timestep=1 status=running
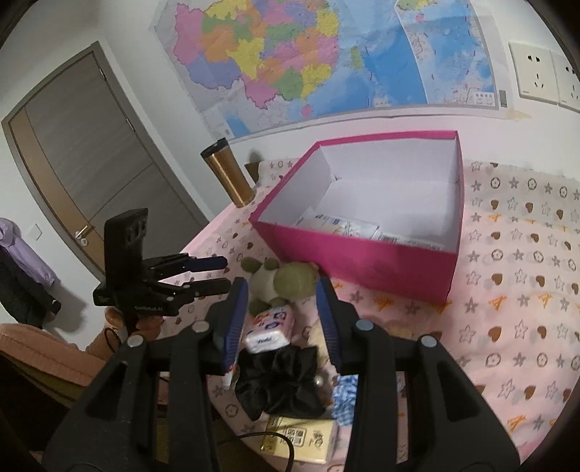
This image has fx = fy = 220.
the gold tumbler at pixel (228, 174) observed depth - 58.2 centimeters
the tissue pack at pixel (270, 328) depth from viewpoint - 23.7 centimeters
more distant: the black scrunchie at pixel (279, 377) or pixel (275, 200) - Pixel (275, 200)
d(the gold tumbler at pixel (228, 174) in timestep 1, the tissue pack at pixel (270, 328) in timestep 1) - 45.1 centimeters
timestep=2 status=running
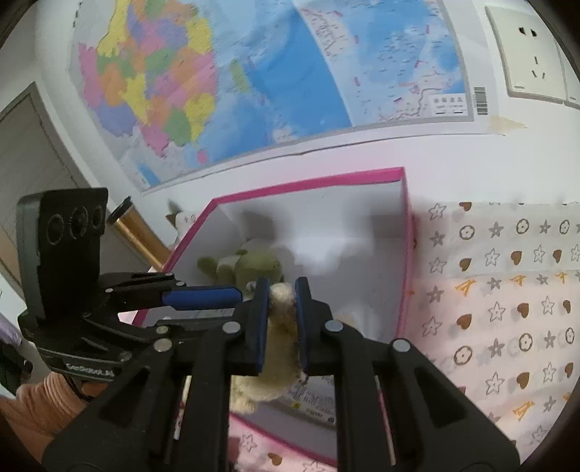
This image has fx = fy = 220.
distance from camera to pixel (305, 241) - 33.1 centimeters
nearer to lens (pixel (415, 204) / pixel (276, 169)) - Pixel (415, 204)
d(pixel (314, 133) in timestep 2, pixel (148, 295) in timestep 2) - 23.2 centimeters
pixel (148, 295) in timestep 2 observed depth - 14.2 centimeters
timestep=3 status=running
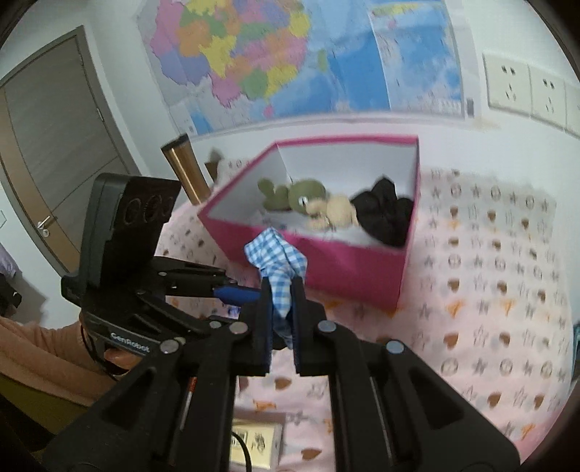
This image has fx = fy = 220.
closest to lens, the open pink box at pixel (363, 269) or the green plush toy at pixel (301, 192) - The open pink box
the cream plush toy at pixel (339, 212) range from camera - 32.9 centimeters
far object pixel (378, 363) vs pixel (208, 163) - Pixel (208, 163)
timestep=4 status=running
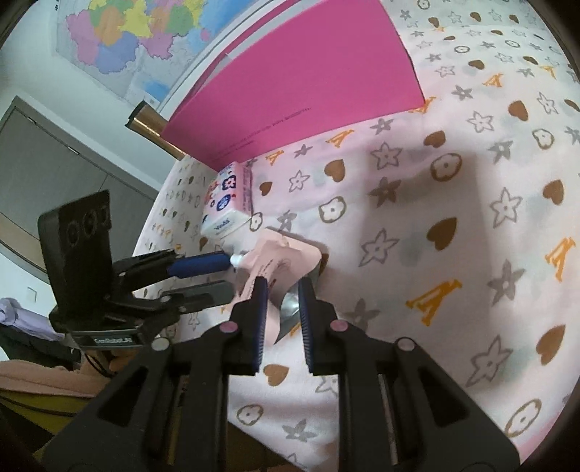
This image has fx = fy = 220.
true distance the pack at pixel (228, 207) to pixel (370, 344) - 16.2 centimeters
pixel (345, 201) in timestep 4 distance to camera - 14.3 centimeters
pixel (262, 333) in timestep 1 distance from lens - 23.2 centimeters
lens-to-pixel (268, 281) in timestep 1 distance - 31.5 centimeters
